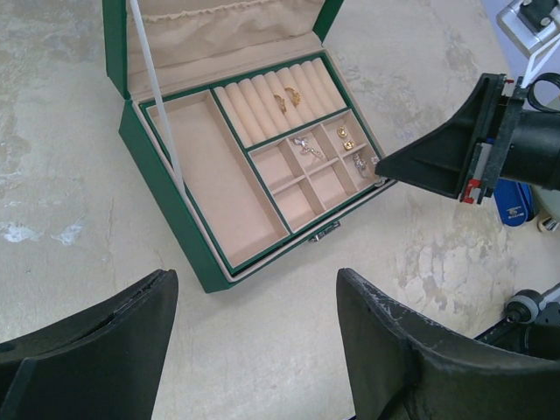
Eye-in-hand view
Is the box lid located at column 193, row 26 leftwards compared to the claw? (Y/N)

Y.

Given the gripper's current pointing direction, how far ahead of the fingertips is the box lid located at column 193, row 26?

Around 22.4 cm.

